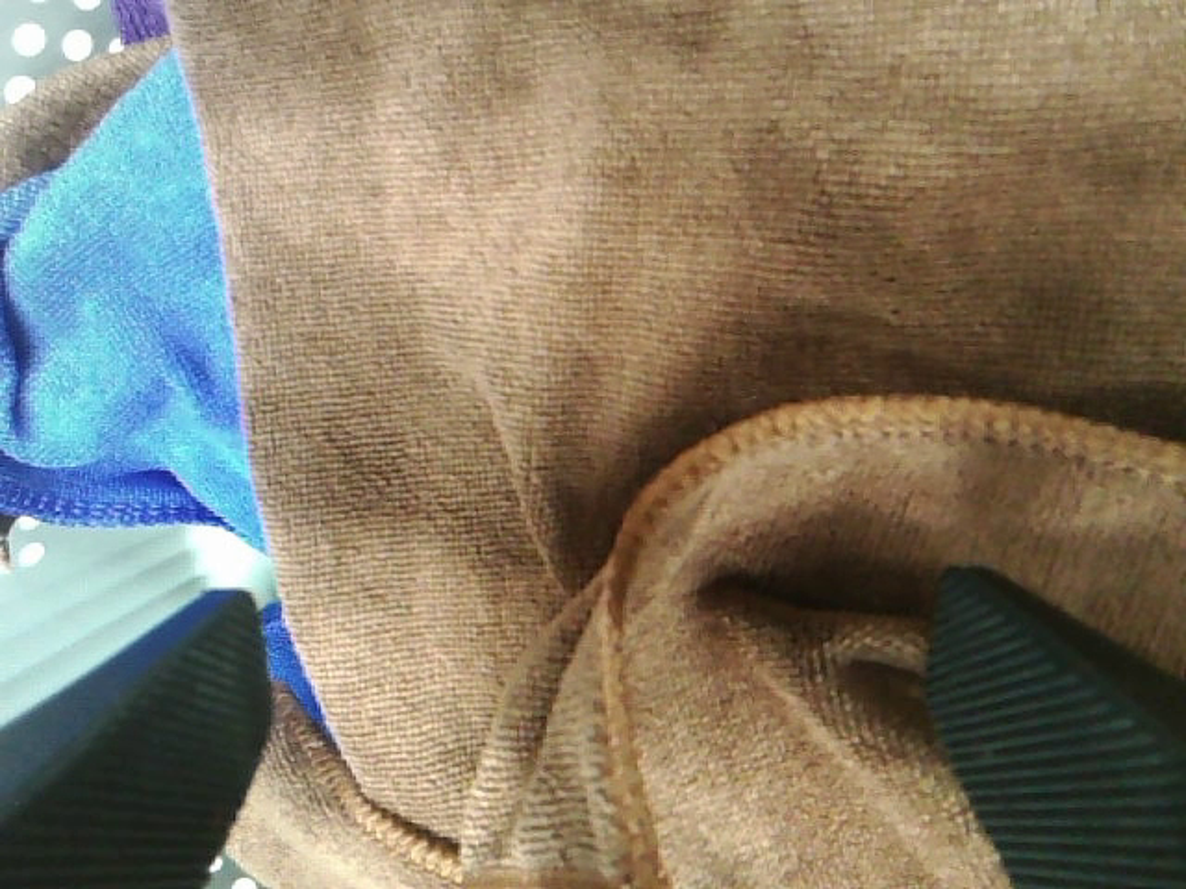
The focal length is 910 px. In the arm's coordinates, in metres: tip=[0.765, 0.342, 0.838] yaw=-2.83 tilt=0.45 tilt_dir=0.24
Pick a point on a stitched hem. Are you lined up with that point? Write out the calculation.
Stitched hem: at (888, 425)
Spot straight below the gripper: (588, 644)
Gap right in the image ≈ 0.031 m
Gap up in the image ≈ 0.028 m
Image right, in the arm's axes = (cos(yaw), sin(yaw)) = (cos(-2.83), sin(-2.83)) = (-0.952, -0.307)
Image up, in the arm's axes = (-sin(yaw), cos(yaw)) = (0.307, -0.952)
Move = gap right × image right + gap up × image up = 0.031 × (-0.952, -0.307) + 0.028 × (0.307, -0.952) = (-0.021, -0.036) m
New position = tip + move = (0.765, 0.342) + (-0.021, -0.036) = (0.744, 0.306) m
Length of the move = √((-0.021)² + (-0.036)²) = 0.042 m
Lined up (within 0.02 m)? 0.042 ≥ 0.02, so no
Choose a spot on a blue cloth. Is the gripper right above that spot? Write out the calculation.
Blue cloth: at (95, 315)
Spot straight below the gripper: (588, 644)
Gap right in the image ≈ -0.116 m
Gap up in the image ≈ 0.026 m
Image right, in the arm's axes = (cos(yaw), sin(yaw)) = (cos(-2.83), sin(-2.83)) = (-0.952, -0.307)
Image up, in the arm's axes = (-sin(yaw), cos(yaw)) = (0.307, -0.952)
Move = gap right × image right + gap up × image up = -0.116 × (-0.952, -0.307) + 0.026 × (0.307, -0.952) = (0.118, 0.011) m
New position = tip + move = (0.765, 0.342) + (0.118, 0.011) = (0.883, 0.353) m
Length of the move = √(0.118² + 0.011²) = 0.119 m
Lined up (within 0.02 m)? 0.119 ≥ 0.02, so no
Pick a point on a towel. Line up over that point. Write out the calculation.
Towel: at (558, 276)
Spot straight below the gripper: (588, 644)
Gap right in the image ≈ -0.020 m
Gap up in the image ≈ 0.042 m
Image right, in the arm's axes = (cos(yaw), sin(yaw)) = (cos(-2.83), sin(-2.83)) = (-0.952, -0.307)
Image up, in the arm's axes = (-sin(yaw), cos(yaw)) = (0.307, -0.952)
Move = gap right × image right + gap up × image up = -0.020 × (-0.952, -0.307) + 0.042 × (0.307, -0.952) = (0.032, -0.034) m
New position = tip + move = (0.765, 0.342) + (0.032, -0.034) = (0.797, 0.308) m
Length of the move = √(0.032² + (-0.034)²) = 0.047 m
Lined up to begin with (within 0.02 m)? 0.047 ≥ 0.02, so no
